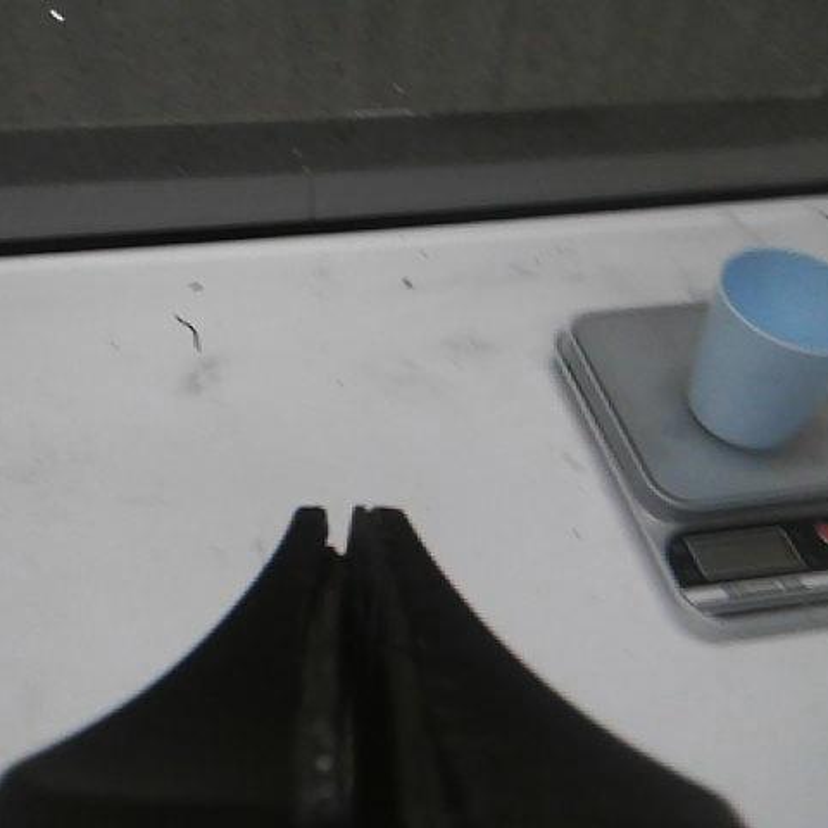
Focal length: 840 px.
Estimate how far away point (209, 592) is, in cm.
41.8
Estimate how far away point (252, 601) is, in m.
0.09
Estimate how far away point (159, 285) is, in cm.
57.9
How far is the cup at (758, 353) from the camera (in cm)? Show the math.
True span ≈ 10.1 cm
Edge pixels: (703, 427), (826, 264)
Span in pixels = √((826 - 703)² + (427 - 264)²) = 204 px
Depth = focal length × true span / span in pixels = 840 × 10.1 / 204 = 41.6 cm
